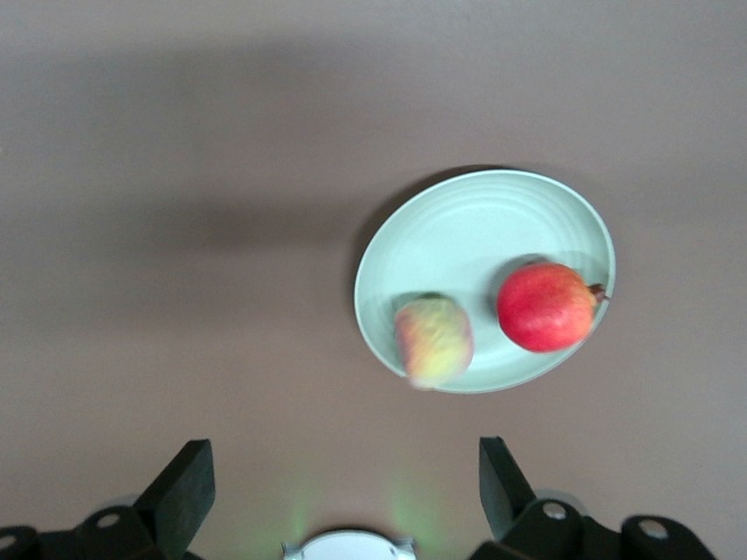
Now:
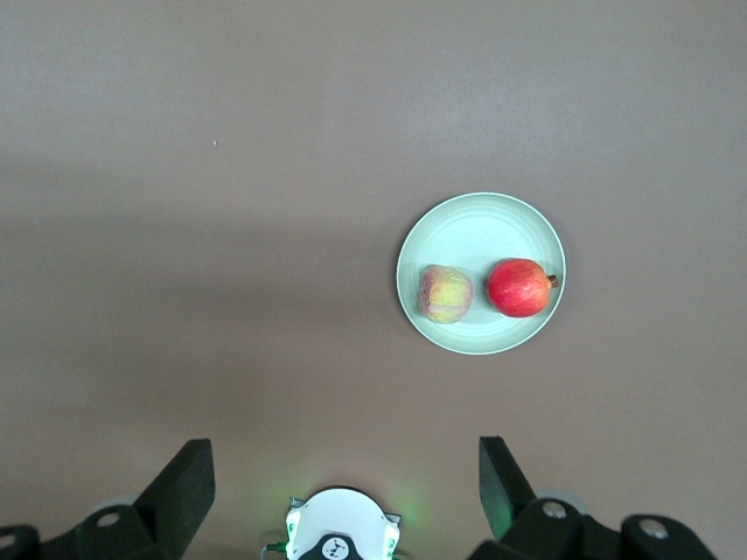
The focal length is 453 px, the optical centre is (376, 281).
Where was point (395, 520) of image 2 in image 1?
[407, 544]
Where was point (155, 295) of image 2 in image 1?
[22, 377]
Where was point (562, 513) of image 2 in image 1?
on the gripper
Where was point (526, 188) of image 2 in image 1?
[547, 145]
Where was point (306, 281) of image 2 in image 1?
[228, 329]
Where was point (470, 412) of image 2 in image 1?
hidden
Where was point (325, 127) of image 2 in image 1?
[182, 95]
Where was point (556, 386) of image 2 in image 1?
[594, 396]
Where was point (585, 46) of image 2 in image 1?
out of view
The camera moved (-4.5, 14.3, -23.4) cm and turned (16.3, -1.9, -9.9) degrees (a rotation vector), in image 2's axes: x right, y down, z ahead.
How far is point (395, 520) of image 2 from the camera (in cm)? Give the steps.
In image 1: (407, 544)
Lens distortion: small
Without the rotation = (407, 544) rotated by (-16.3, 1.9, 9.9) degrees = (361, 761)
Disparity in y = 761 - 520 = 241 px
Pixels from centre = 761 - 281 = 480 px
Depth = (focal length * move down - pixels from centre * move ahead) / disparity = (453 * 14.3 - 480 * (-23.4)) / 241 = (6477.9 - (-11232)) / 241 = 17709.9 / 241 = 73.5 cm
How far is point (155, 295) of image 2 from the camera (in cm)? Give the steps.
In image 1: (22, 377)
Lens distortion: small
Without the rotation = (22, 377) rotated by (-16.3, 1.9, 9.9) degrees = (-7, 450)
Disparity in x = -7 - 155 = -162 px
Pixels from centre = -7 - 376 = -383 px
Depth = (focal length * move right - pixels from centre * move ahead) / disparity = (453 * (-4.5) - (-383) * (-23.4)) / (-162) = (-2038.5 - 8962.2) / (-162) = -11000.7 / (-162) = 67.9 cm
